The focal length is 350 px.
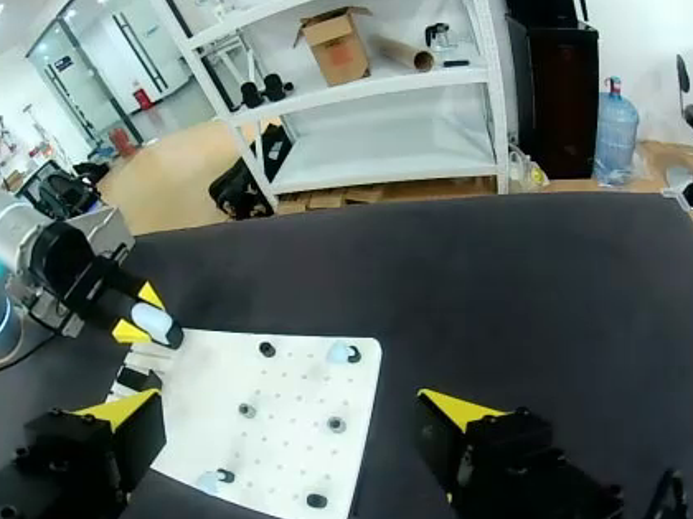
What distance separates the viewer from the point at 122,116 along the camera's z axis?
335.7 cm

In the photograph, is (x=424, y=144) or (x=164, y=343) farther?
(x=424, y=144)

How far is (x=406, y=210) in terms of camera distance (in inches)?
15.58

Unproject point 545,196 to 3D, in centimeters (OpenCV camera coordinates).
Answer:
(23.0, -7.3, 35.0)

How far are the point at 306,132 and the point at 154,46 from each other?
239.6 cm

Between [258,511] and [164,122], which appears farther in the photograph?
[164,122]

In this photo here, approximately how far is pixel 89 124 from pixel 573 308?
4.560m

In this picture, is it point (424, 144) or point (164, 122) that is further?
point (164, 122)

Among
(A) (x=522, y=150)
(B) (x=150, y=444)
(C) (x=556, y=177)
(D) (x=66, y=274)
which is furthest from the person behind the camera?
(A) (x=522, y=150)

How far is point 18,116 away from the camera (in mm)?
2411

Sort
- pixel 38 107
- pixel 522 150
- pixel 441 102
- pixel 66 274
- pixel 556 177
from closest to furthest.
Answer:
pixel 66 274
pixel 556 177
pixel 522 150
pixel 441 102
pixel 38 107

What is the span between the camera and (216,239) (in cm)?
46.4

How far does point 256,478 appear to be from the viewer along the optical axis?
22.7cm

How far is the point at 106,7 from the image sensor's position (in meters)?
2.279

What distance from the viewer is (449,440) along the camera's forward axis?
84mm

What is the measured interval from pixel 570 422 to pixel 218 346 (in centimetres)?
32.5

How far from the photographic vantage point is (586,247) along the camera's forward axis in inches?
11.41

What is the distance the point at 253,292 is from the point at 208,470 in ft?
0.645

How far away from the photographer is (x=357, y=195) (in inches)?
63.31

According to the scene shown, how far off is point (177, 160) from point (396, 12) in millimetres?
2383

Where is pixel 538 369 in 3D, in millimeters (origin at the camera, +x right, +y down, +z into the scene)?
(152, 82, 233)

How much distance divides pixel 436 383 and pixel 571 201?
0.260 metres

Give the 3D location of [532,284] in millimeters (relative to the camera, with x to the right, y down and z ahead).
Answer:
(170, 20, 286)
